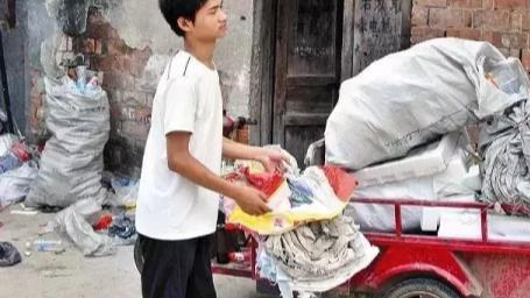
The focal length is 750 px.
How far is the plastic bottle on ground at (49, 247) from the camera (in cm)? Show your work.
Edge pixels: (34, 245), (64, 247)
Actual span ≈ 24.4 cm
Span in pixels = √((64 - 34)² + (247 - 245)²) = 30 px
Distance from the camera = focal length · actual span / span in pixels = 750 · 24.4 / 30 = 610.0 cm
